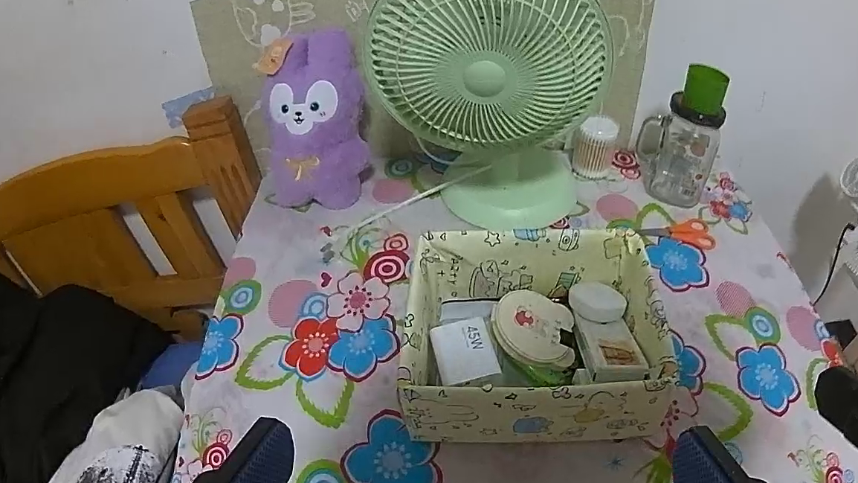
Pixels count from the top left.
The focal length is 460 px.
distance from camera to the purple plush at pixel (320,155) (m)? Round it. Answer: Estimated at 0.51 metres.
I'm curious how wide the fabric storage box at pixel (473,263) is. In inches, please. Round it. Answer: Approximately 8 inches.
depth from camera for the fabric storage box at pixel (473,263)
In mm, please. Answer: Roughly 404 millimetres.
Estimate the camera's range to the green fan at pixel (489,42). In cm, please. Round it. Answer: The camera is 32 centimetres from the green fan at pixel (489,42).
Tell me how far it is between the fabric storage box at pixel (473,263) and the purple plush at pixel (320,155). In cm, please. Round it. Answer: Around 25 centimetres.
